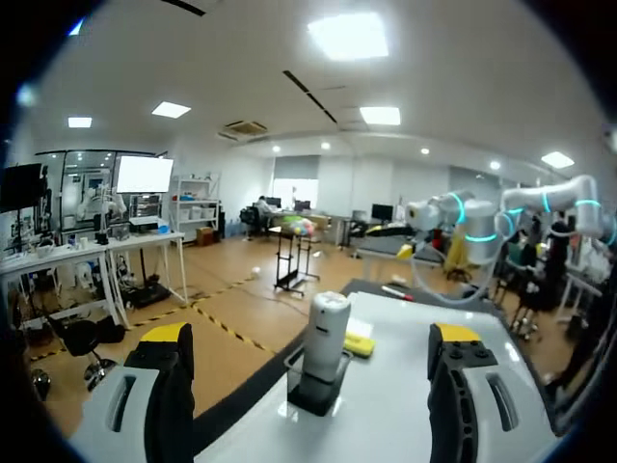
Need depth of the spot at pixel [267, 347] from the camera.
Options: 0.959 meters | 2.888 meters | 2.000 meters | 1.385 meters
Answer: 1.385 meters
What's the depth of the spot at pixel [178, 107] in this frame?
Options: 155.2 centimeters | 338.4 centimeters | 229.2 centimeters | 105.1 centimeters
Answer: 229.2 centimeters
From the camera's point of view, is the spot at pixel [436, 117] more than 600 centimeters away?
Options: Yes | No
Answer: No
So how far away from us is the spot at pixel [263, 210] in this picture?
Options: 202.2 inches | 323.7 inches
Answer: 202.2 inches
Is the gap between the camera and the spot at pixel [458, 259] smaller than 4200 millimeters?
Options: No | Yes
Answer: Yes
